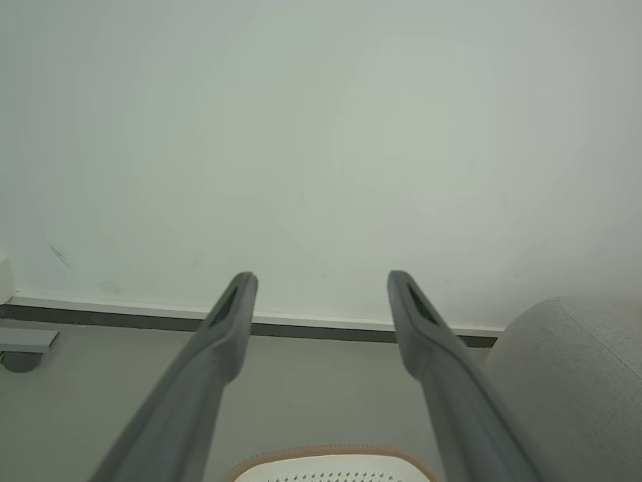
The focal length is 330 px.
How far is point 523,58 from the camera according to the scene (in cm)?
54.7

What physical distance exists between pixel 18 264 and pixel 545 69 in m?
1.02

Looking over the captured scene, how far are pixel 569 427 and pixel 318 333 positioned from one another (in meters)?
0.48

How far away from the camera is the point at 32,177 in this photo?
52.0cm

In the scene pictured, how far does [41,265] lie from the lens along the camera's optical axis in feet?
1.97

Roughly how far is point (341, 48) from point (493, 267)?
1.884ft

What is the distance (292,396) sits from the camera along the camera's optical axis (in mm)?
641

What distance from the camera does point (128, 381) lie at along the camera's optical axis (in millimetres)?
587

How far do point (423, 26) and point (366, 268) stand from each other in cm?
45.3

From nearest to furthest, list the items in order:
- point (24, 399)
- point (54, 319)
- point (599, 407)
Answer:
point (599, 407) < point (24, 399) < point (54, 319)

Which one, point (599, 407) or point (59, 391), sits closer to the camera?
point (599, 407)

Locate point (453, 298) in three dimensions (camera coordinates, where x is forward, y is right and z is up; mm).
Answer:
(800, 314, -137)

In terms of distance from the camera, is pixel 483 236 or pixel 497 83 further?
pixel 483 236

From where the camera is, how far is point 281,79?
51.0cm

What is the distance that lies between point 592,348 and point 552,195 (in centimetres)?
34.7

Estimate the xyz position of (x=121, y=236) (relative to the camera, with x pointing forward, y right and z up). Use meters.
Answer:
(0.597, -0.372, 0.008)

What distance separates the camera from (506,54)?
541 millimetres

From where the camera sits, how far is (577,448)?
44.1 cm

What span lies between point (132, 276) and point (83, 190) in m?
0.19

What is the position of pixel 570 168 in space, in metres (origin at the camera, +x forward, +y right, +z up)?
(0.664, 0.501, 0.146)

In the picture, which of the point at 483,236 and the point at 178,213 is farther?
the point at 483,236

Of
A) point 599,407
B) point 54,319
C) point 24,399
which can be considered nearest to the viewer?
point 599,407

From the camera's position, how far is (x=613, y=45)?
555mm
